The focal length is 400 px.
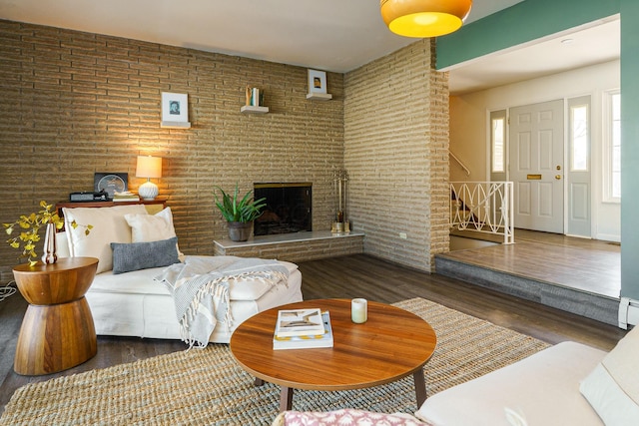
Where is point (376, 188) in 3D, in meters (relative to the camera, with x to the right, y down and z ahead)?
(0.80, -0.35, 5.55)

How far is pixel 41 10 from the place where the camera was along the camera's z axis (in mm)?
3881

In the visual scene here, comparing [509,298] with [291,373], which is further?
[509,298]

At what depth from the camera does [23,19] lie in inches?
161

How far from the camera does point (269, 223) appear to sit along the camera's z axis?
5758mm

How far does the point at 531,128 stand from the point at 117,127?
6.08 metres

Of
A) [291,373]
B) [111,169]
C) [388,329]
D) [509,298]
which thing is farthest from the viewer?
[111,169]

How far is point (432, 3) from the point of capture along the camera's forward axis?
62.6 inches

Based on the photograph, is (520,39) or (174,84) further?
(174,84)

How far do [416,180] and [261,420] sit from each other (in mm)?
3609

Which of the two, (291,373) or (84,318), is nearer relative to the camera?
(291,373)

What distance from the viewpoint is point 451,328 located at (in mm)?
2895

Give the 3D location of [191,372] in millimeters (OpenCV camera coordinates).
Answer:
(-737, 918, 2299)

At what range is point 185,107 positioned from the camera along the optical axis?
16.2 ft

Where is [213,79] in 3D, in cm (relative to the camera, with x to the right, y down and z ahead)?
(-137, -172, 514)

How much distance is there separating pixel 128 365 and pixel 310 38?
387 cm

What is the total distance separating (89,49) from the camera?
446 centimetres

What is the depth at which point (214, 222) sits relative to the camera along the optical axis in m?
5.27

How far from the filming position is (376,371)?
1.51 m

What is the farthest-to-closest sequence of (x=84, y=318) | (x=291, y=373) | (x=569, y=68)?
(x=569, y=68)
(x=84, y=318)
(x=291, y=373)

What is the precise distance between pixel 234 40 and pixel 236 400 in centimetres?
408

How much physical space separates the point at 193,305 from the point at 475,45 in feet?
12.3

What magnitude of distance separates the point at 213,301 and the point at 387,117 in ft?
11.8
